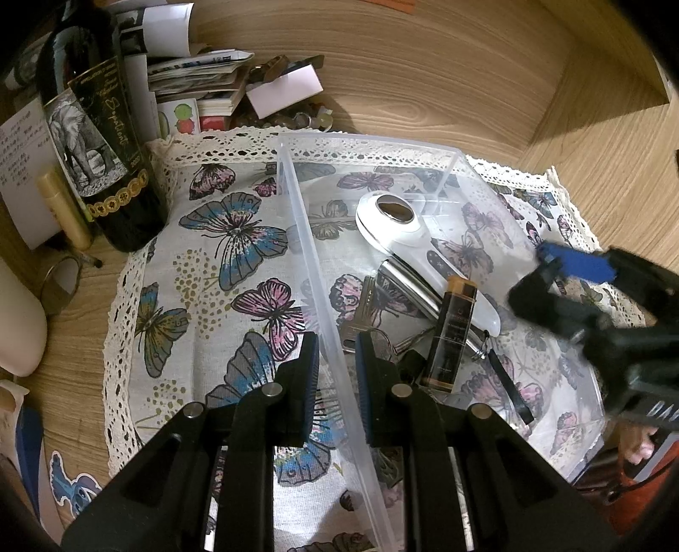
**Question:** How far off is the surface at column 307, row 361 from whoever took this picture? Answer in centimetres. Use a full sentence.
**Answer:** The z-distance from the camera to the surface at column 307, row 361 is 9.3 centimetres.

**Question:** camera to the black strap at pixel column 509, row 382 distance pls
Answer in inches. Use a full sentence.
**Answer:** From where the picture was taken, the black strap at pixel column 509, row 382 is about 6.3 inches away.

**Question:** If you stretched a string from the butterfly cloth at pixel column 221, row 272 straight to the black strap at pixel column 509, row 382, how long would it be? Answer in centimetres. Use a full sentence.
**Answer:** The butterfly cloth at pixel column 221, row 272 and the black strap at pixel column 509, row 382 sit about 23.5 centimetres from each other.

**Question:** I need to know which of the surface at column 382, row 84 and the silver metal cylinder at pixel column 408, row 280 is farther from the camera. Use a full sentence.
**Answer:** Of the pair the surface at column 382, row 84 and the silver metal cylinder at pixel column 408, row 280, the one farther out is the surface at column 382, row 84.

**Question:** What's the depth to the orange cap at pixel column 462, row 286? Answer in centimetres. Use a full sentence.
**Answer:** The orange cap at pixel column 462, row 286 appears at a camera distance of 16.2 centimetres.

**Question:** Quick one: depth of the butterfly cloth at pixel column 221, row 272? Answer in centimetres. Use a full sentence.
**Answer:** From where the picture was taken, the butterfly cloth at pixel column 221, row 272 is about 17.4 centimetres away.

